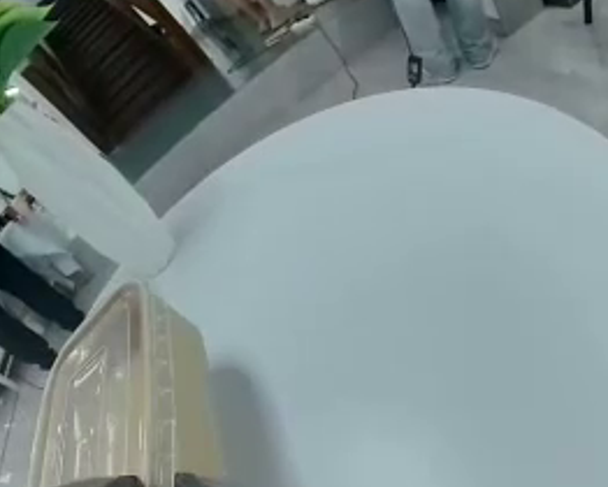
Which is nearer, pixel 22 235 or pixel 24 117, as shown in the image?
pixel 24 117

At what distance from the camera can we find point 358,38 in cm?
230.3

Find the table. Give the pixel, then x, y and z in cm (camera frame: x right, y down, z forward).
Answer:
[451,311], at (7.7, 3.3, 18.8)

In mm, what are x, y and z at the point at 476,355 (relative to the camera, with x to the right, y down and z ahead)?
(84, 49, 168)

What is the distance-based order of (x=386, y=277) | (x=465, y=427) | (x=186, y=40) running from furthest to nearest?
(x=186, y=40) > (x=386, y=277) > (x=465, y=427)

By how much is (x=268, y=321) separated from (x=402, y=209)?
117mm

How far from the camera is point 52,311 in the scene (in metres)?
1.552

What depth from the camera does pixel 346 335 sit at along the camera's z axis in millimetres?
207

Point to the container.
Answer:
(105, 404)

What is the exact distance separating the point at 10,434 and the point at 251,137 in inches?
101.35

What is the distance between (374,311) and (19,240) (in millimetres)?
2255

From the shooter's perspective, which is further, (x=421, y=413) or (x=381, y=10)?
(x=381, y=10)

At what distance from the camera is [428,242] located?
22.4 centimetres

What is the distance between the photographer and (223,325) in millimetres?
255

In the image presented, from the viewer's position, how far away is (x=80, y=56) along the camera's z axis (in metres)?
4.258

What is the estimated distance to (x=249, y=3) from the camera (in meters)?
2.883

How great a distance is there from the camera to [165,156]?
7.131 feet

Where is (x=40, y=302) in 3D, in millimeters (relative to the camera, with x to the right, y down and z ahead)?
(-1387, 289, 1503)

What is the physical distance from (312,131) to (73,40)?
19.808 feet
